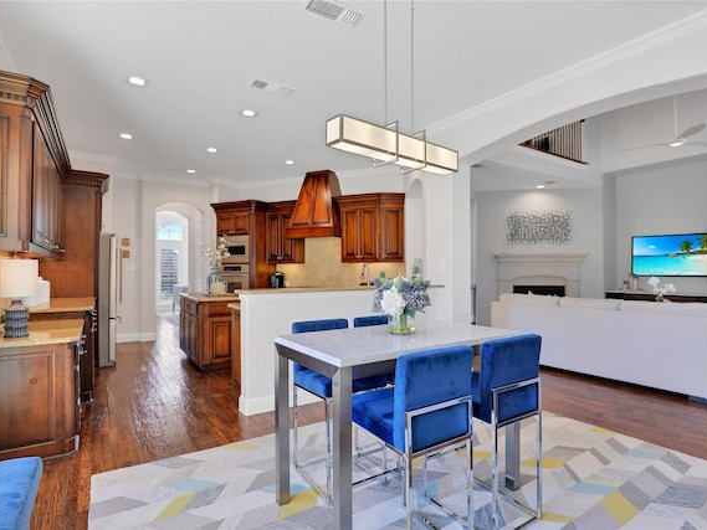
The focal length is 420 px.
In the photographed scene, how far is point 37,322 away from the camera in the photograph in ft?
13.3

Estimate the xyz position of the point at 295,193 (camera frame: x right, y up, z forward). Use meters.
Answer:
(-1.13, 1.40, 8.25)

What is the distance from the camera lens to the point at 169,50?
11.0ft

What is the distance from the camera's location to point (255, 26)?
3044mm

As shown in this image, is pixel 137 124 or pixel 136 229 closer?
pixel 137 124

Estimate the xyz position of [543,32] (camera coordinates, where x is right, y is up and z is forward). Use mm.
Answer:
(1414, 1727, 3101)

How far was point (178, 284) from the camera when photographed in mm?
13681

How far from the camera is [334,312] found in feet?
14.0

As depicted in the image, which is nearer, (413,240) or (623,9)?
(623,9)

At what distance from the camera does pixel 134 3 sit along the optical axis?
276 cm

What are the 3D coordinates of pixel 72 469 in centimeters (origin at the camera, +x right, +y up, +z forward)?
(-185, -135, 285)

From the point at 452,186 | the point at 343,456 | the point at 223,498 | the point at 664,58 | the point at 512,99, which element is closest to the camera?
the point at 343,456

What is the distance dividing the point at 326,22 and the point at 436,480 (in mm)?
3156

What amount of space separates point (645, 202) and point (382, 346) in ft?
27.3

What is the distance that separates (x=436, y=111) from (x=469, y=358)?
135 inches

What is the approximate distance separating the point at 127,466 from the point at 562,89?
15.1 ft

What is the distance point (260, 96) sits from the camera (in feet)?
14.1

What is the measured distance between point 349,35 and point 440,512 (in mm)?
3205

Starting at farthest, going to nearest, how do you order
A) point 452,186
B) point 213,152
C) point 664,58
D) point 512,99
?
point 213,152 > point 452,186 > point 512,99 > point 664,58

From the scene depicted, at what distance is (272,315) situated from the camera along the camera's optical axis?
3967 mm

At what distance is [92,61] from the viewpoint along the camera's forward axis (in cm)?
353

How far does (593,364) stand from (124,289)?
24.4 ft

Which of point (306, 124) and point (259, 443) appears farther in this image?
point (306, 124)
